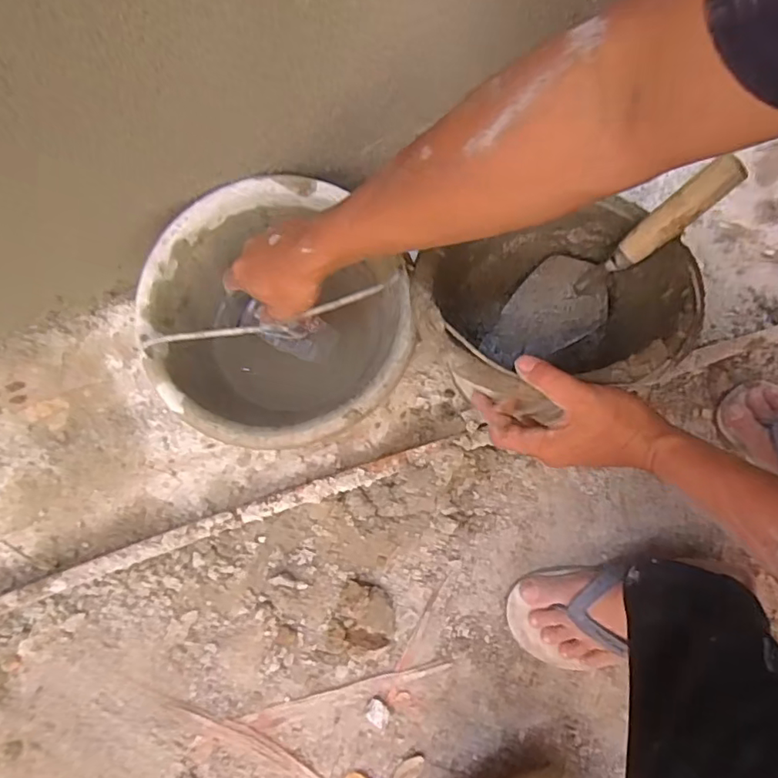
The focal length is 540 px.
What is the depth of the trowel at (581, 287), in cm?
55.9
